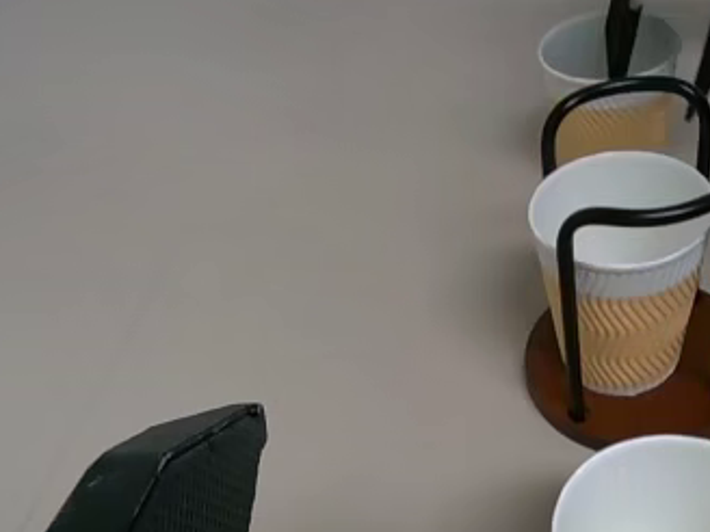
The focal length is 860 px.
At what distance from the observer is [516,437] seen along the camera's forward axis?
1.190 feet

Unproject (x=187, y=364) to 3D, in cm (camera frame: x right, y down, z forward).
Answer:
(-8.4, 5.1, 44.3)

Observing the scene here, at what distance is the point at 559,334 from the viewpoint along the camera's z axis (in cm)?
35.5

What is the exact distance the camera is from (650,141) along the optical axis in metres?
0.442

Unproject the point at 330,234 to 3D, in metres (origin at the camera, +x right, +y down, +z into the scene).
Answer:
(-0.013, -0.017, 0.494)

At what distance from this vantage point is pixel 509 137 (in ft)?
1.713

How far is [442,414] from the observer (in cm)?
38.1

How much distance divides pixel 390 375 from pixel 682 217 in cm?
16.8

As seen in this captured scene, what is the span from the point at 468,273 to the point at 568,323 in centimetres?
12.2

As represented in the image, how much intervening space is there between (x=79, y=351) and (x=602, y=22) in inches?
12.94

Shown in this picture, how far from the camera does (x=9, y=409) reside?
0.448 m

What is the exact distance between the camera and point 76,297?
50.4 centimetres

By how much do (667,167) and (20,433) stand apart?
328 millimetres

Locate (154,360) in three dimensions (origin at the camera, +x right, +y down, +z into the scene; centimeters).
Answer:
(-10.1, 4.9, 45.1)

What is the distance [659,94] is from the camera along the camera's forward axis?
1.381ft

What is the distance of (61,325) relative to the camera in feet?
1.604

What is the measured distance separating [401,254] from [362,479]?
144mm
